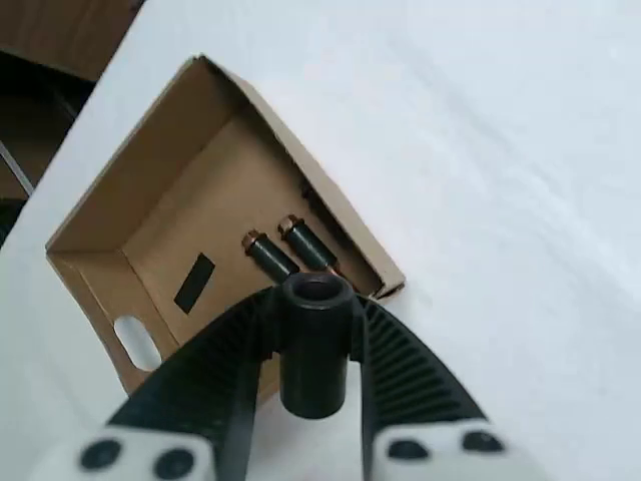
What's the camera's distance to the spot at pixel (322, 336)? 13 centimeters.
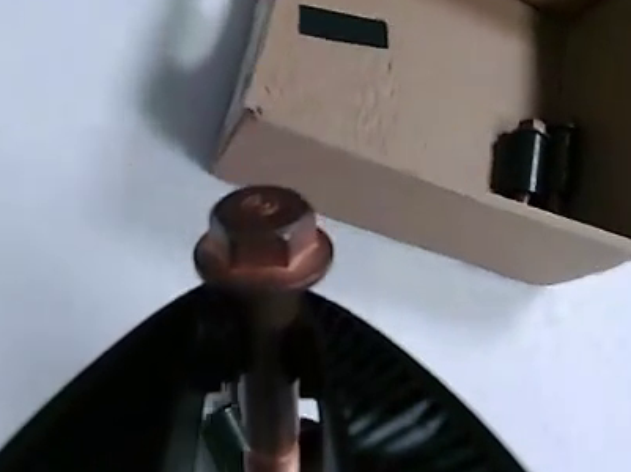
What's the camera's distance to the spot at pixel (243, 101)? 28 centimeters.
